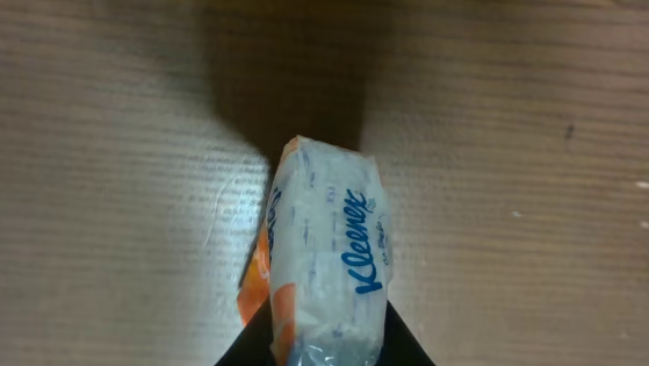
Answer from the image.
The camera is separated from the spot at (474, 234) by 13.4 cm.
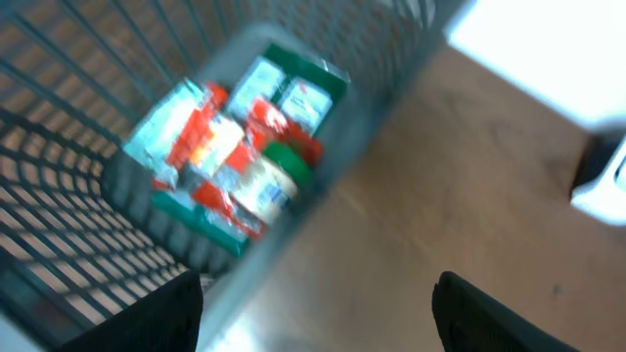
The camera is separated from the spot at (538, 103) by 54.9 cm.
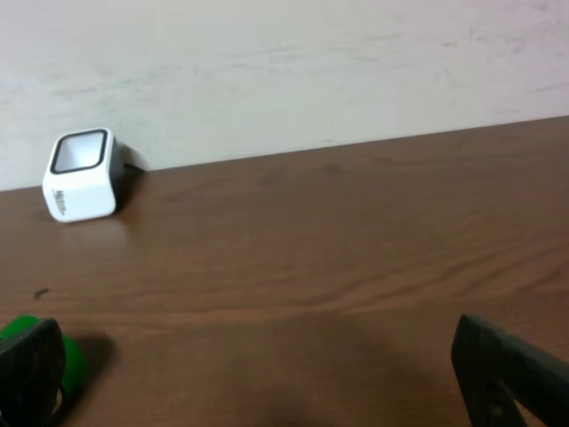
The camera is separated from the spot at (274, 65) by 53.4 cm.
